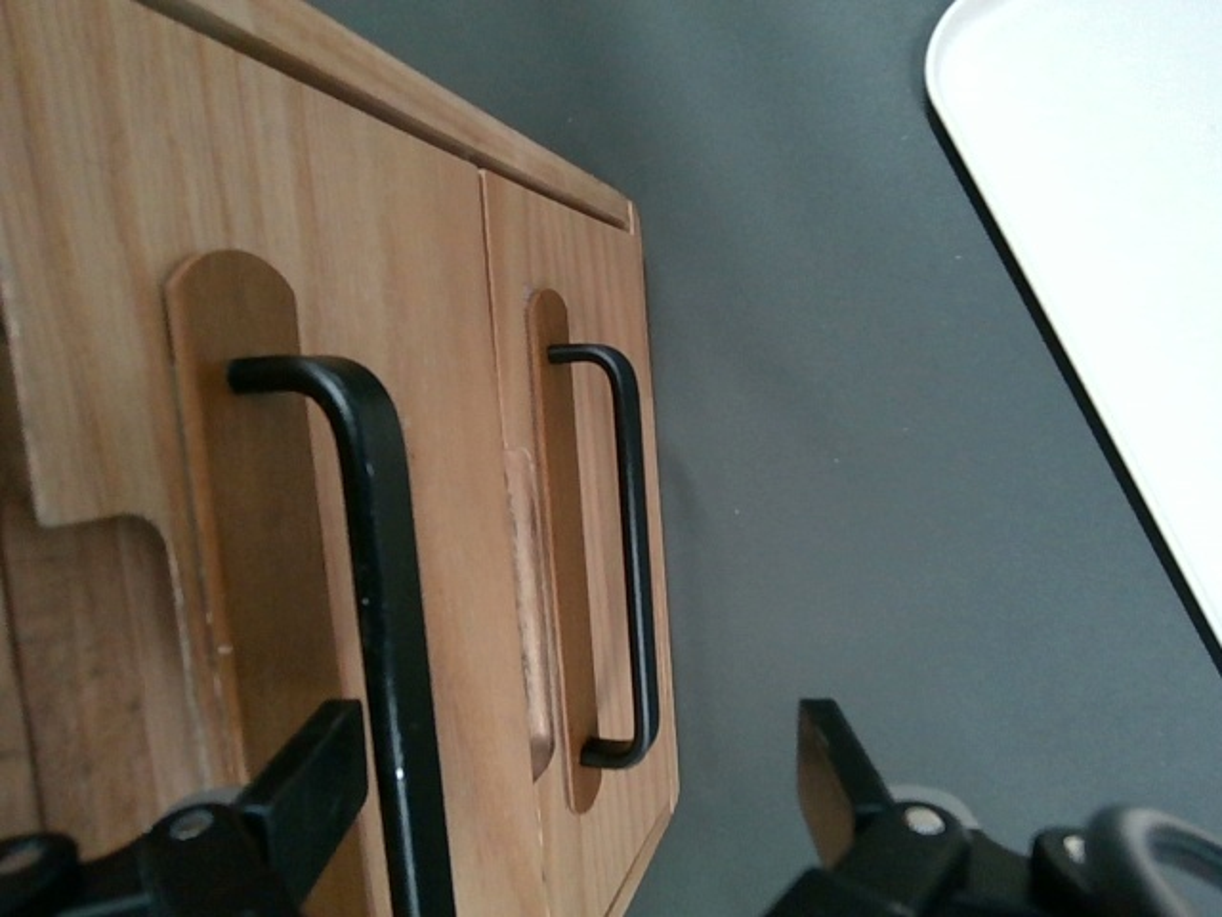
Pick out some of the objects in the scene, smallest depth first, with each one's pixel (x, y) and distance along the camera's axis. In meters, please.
1. wooden cabinet: [188, 190], 0.139 m
2. white tray: [1089, 130], 0.319 m

